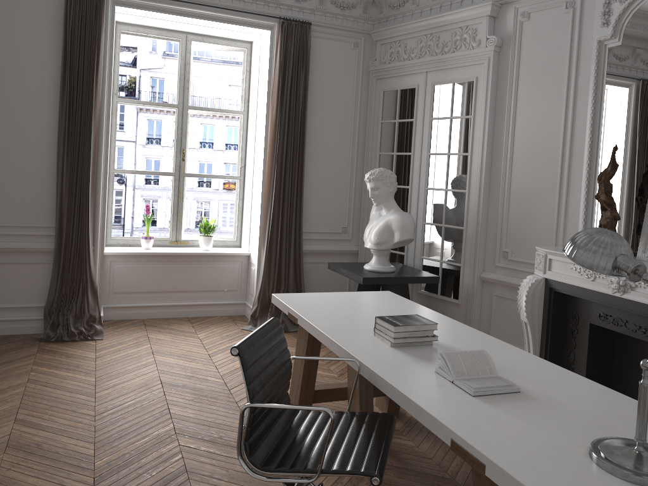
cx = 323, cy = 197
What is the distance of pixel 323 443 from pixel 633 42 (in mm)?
3360

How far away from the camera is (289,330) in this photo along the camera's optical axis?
18.2ft

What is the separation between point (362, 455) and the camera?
80.3 inches

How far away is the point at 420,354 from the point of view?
8.67 ft

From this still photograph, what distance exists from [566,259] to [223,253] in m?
3.46

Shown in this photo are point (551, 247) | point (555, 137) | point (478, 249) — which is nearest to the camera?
point (551, 247)

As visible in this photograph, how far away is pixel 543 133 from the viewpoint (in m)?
4.49

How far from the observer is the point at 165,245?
6071mm

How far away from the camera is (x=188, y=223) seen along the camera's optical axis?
897cm

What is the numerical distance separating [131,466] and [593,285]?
2.92m

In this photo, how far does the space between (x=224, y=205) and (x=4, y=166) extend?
14.5ft

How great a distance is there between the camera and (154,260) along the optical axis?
572 cm

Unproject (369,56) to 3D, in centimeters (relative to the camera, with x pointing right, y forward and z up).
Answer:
(50, 611, 154)

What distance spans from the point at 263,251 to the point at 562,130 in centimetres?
300

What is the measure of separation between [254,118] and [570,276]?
11.9 feet

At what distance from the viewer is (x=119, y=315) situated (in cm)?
561

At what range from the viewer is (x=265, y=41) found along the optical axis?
5851 mm

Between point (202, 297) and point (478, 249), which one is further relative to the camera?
point (202, 297)

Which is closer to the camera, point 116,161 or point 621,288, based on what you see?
point 621,288

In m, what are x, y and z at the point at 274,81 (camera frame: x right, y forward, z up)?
(-0.49, 5.62, 1.16)

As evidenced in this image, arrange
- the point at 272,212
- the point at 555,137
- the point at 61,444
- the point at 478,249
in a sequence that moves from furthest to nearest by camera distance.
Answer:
1. the point at 272,212
2. the point at 478,249
3. the point at 555,137
4. the point at 61,444

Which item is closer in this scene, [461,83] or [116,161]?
[461,83]

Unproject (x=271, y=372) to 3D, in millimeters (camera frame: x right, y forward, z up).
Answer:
(-211, 2238, -699)
